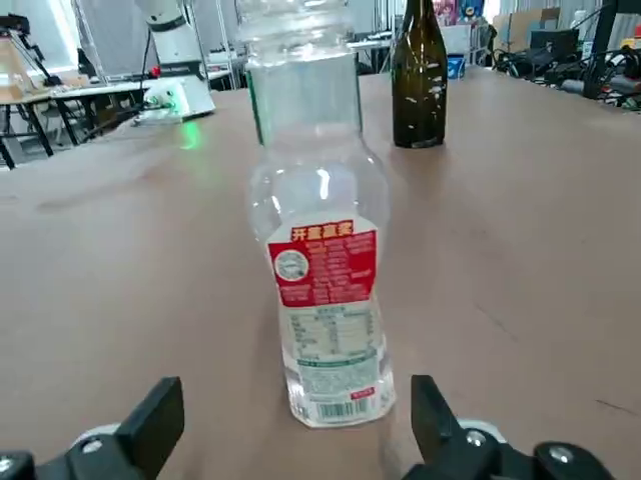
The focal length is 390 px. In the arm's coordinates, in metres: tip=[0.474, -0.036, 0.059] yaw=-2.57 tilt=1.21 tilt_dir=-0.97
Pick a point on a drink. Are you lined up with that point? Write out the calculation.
Drink: at (322, 270)
Where the gripper would land, going straight down: (315, 467)
Gap right in the image ≈ 0.013 m
Gap up in the image ≈ 0.014 m
Image right, in the arm's axes = (cos(yaw), sin(yaw)) = (cos(-2.57), sin(-2.57)) = (-0.841, -0.541)
Image up, in the arm's axes = (-sin(yaw), cos(yaw)) = (0.541, -0.841)
Move = gap right × image right + gap up × image up = 0.013 × (-0.841, -0.541) + 0.014 × (0.541, -0.841) = (-0.003, -0.019) m
Target = tip + move = (0.474, -0.036) + (-0.003, -0.019) = (0.471, -0.055) m
Length of the move = √((-0.003)² + (-0.019)²) = 0.019 m
Lined up (within 0.02 m)? 0.019 < 0.02, so yes
